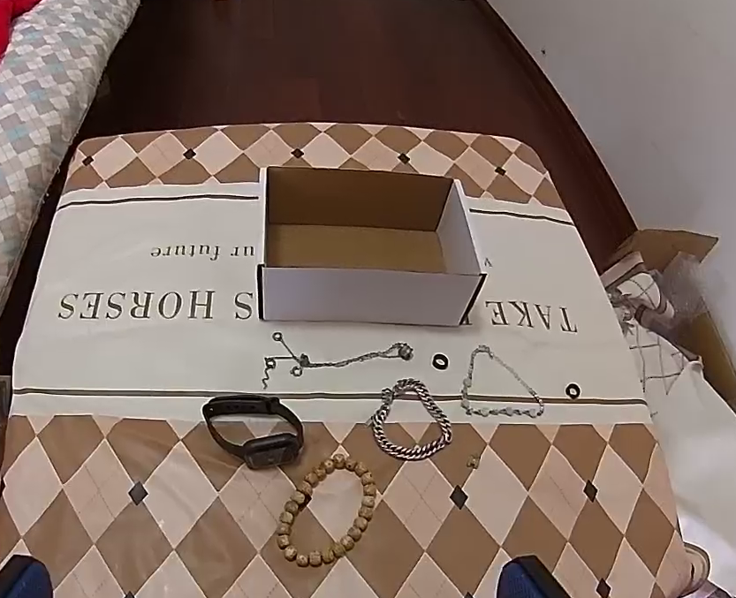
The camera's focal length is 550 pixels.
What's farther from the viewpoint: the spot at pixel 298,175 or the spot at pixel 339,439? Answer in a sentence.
The spot at pixel 298,175, it's more distant.

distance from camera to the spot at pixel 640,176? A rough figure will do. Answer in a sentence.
The spot at pixel 640,176 sits about 1.2 m away.

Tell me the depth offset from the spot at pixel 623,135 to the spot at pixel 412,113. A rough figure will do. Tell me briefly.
Roughly 0.2 m.

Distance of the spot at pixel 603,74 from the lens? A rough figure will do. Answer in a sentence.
The spot at pixel 603,74 sits about 1.3 m away.

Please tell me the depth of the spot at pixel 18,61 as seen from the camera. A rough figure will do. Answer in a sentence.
The depth is 0.6 m.

